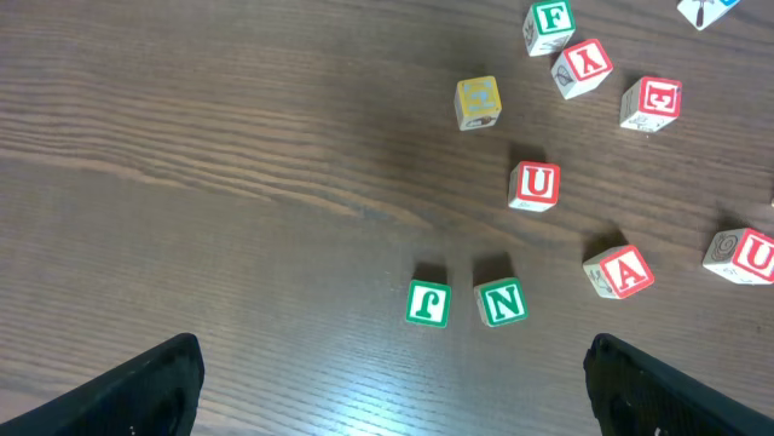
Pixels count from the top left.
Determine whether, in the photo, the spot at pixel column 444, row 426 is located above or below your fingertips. below
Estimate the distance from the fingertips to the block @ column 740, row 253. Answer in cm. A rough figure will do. approx. 31 cm
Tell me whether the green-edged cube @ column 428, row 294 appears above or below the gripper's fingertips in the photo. above
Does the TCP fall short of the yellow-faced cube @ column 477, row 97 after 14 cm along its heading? yes
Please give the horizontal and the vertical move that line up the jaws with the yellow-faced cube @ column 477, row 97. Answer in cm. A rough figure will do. right 7 cm, up 2 cm
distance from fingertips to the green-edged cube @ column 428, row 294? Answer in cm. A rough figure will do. approx. 19 cm
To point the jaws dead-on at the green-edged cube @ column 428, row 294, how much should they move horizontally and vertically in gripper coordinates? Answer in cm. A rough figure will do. right 3 cm, down 10 cm
